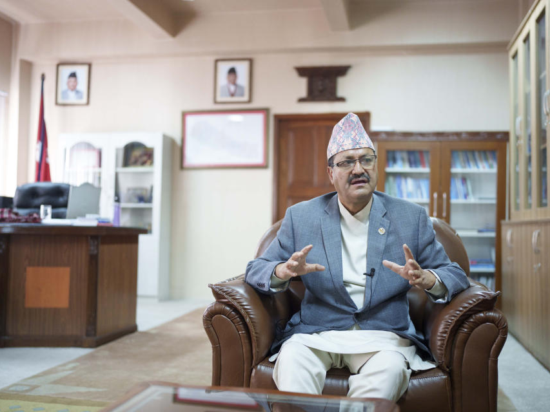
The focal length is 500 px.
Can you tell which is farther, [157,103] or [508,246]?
[157,103]

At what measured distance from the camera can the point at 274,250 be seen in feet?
6.29

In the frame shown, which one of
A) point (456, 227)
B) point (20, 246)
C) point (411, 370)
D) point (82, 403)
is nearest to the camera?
point (411, 370)

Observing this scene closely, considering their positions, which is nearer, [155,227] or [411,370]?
[411,370]

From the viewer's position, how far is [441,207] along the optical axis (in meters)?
5.02

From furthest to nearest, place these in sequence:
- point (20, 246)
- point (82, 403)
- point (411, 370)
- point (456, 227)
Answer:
point (456, 227) > point (20, 246) > point (82, 403) > point (411, 370)

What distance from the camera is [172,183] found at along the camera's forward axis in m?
5.87

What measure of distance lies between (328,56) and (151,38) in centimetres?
203

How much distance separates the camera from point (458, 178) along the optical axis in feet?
16.6

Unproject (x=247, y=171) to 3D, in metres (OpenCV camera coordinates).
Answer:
(-0.32, -0.40, 5.69)

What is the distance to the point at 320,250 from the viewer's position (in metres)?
1.86

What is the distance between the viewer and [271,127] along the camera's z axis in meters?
5.63

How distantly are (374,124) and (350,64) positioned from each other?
730mm

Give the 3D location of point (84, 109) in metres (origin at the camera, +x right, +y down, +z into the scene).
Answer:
(-2.32, -1.18, 6.10)

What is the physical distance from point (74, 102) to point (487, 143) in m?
4.78

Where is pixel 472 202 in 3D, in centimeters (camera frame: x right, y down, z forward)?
(202, -4, 502)

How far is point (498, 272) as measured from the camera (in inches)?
193

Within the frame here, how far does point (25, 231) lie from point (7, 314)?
1.93 ft

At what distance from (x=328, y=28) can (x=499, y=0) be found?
69.6 inches

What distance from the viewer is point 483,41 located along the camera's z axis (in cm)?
502

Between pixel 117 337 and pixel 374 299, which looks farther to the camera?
pixel 117 337

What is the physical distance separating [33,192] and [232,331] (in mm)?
3232

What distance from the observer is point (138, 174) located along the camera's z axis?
5725 mm
